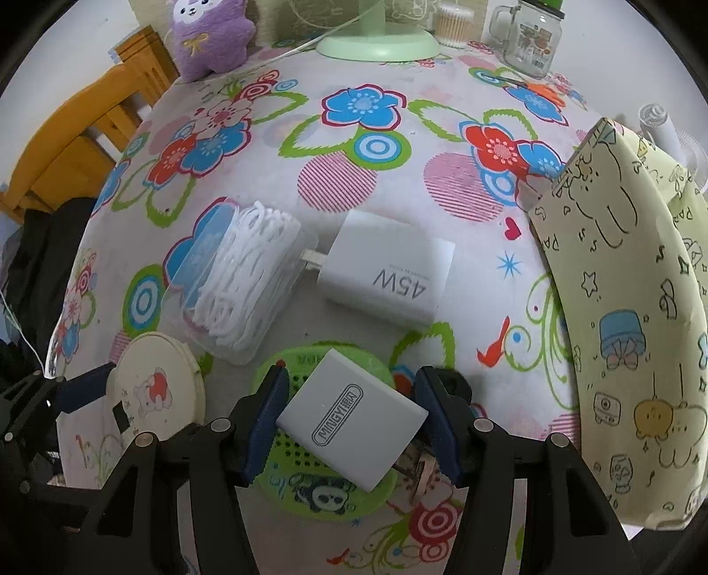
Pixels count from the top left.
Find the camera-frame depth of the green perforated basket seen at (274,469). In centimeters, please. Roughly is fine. 11 cm
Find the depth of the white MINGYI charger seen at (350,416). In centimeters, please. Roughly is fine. 9 cm
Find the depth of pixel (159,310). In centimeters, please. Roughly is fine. 15 cm
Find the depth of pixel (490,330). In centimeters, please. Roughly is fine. 13 cm
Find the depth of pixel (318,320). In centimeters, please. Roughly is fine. 14 cm
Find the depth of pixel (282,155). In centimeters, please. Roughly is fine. 18 cm
